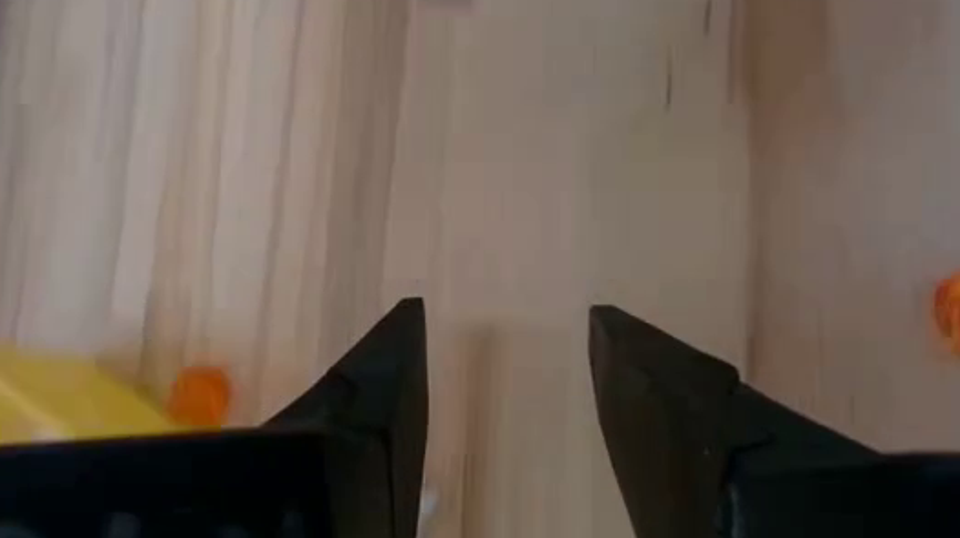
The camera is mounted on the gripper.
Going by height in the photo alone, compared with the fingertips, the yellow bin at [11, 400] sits lower.
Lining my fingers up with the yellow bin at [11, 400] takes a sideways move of 15.9 centimeters to the left.
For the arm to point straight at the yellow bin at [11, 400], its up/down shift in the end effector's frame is 5.6 centimeters down.
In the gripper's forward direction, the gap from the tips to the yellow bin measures 5.6 centimeters.
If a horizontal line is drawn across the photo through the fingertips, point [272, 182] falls above it.
